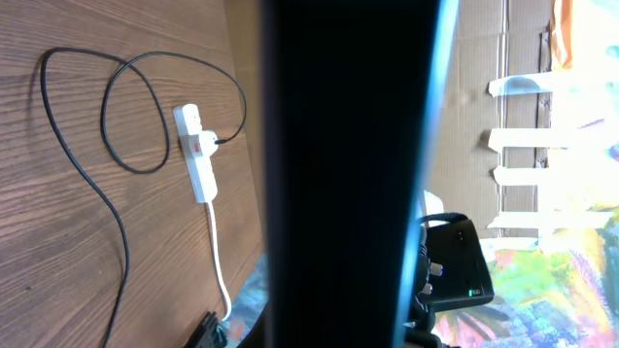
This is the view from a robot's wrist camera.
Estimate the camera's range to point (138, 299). Approximately 19.0 inches.
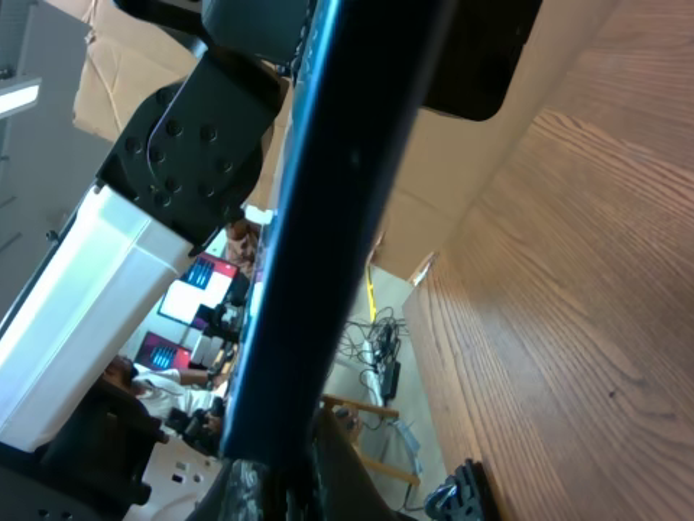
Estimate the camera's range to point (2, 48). Approximately 123.6 inches.
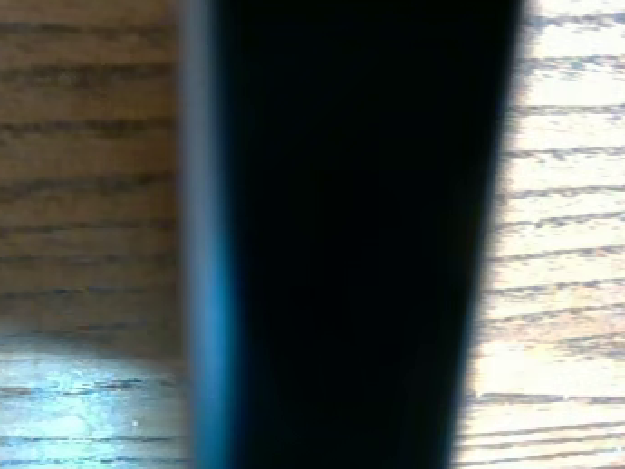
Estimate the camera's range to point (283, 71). Approximately 3.5 inches.
